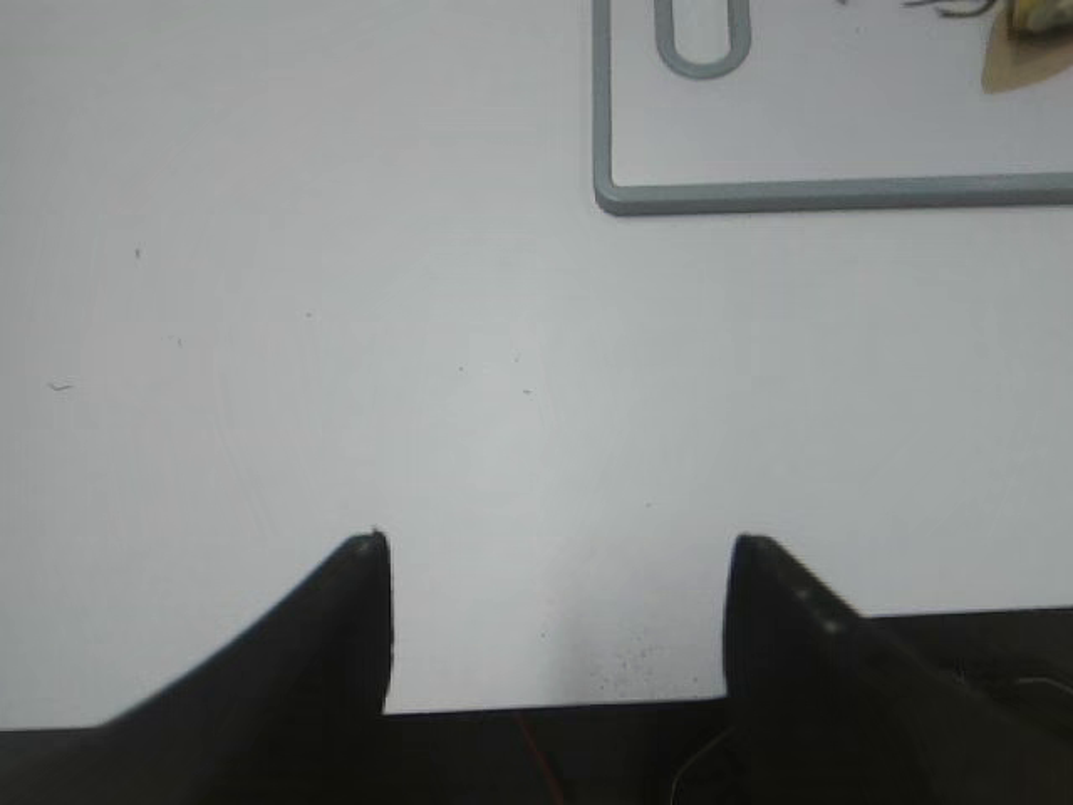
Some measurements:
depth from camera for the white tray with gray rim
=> Somewhere near 0.348 meters.
